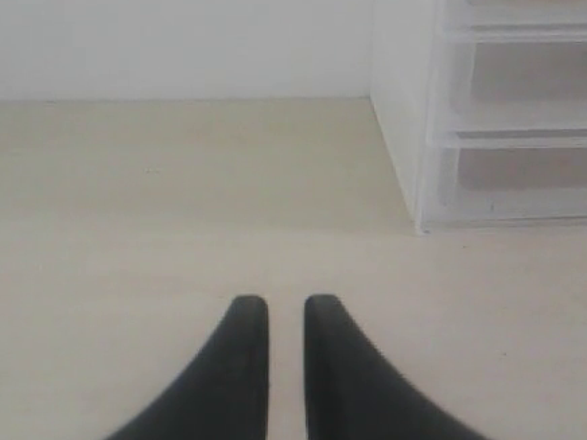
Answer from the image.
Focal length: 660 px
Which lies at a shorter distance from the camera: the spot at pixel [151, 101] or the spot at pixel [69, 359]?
The spot at pixel [69, 359].
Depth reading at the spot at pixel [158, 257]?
451 mm.
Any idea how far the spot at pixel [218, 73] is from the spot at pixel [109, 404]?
389 mm.
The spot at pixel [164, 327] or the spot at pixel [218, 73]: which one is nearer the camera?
The spot at pixel [164, 327].
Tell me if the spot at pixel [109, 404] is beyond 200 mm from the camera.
Yes.
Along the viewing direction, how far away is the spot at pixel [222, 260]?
448 mm.
